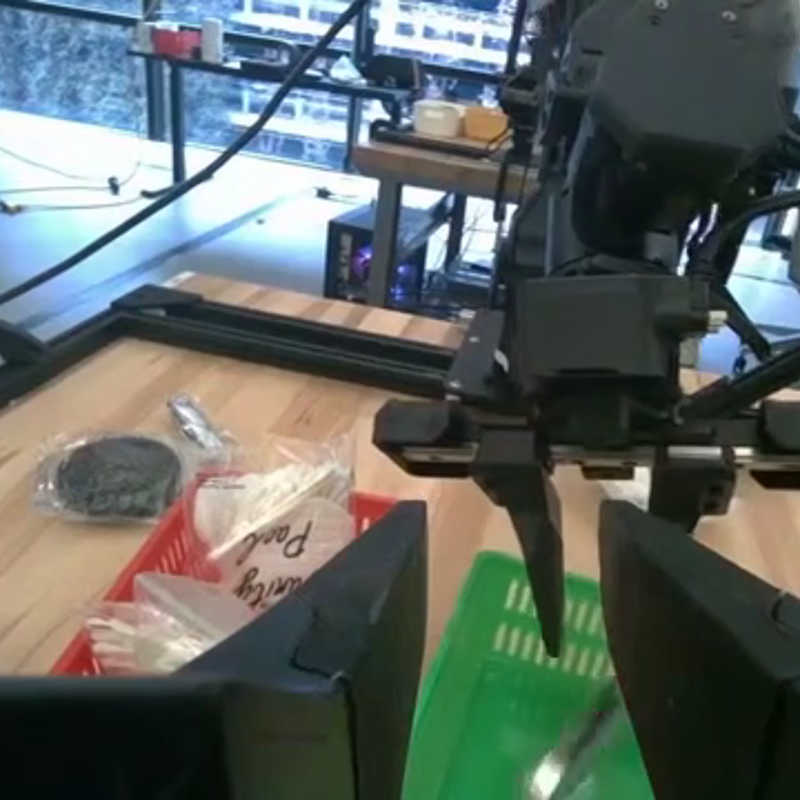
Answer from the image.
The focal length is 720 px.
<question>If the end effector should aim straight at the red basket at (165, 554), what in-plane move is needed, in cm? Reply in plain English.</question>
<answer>For a straight-on approach to the red basket at (165, 554), shift the end effector 15 centimeters to the left and 12 centimeters down.</answer>
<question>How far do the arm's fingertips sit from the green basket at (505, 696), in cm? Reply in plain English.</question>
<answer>Measured at the fingertips, my distance to the green basket at (505, 696) is 27 centimeters.</answer>
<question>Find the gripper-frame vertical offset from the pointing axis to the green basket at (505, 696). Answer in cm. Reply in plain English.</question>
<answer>In gripper coordinates, the vertical correction needed to align with the green basket at (505, 696) is 20 centimeters down.</answer>
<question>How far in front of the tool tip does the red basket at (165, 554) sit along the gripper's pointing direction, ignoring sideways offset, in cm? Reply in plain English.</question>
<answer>The axial distance from the jaws to the red basket at (165, 554) is 19 centimeters.</answer>
